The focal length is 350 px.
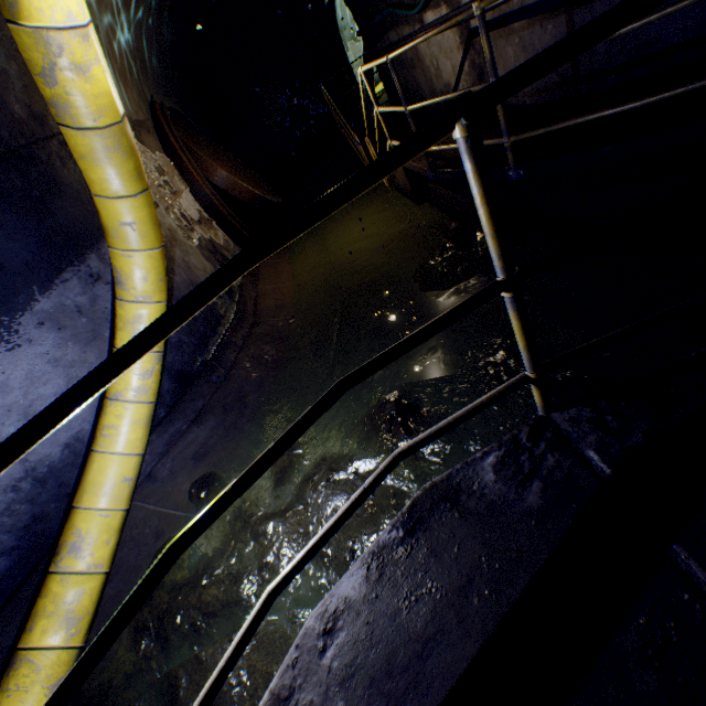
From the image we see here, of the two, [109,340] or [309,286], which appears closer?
[109,340]

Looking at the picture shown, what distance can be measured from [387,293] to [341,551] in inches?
130

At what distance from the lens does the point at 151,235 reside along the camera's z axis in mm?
2967

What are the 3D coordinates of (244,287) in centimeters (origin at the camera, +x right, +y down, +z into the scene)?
(-175, -106, 570)

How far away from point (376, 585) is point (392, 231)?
18.7 feet

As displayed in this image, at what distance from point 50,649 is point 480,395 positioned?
3.65m

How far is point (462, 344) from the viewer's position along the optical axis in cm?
345

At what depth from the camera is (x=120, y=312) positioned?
3.11 metres

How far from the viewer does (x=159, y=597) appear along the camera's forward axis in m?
2.85

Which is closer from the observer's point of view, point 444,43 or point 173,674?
point 173,674

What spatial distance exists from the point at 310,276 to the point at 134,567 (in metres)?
4.59

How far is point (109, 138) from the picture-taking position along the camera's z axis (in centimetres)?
240

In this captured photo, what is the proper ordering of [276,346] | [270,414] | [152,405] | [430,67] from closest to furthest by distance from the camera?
[152,405] → [270,414] → [276,346] → [430,67]

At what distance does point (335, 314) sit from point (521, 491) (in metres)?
3.73

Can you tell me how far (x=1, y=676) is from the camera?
9.11ft

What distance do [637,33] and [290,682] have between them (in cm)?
519

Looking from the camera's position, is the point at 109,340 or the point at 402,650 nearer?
the point at 402,650

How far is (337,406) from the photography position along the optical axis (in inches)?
147

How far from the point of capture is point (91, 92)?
2.20 meters

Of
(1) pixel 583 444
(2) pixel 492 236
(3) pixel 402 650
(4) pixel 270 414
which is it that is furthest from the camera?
(4) pixel 270 414

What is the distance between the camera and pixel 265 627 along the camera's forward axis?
226 centimetres

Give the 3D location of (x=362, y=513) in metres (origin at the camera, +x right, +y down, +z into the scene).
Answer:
(0.06, 1.09, 2.40)

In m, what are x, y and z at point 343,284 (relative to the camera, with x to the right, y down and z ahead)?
(-0.15, -1.11, 5.66)
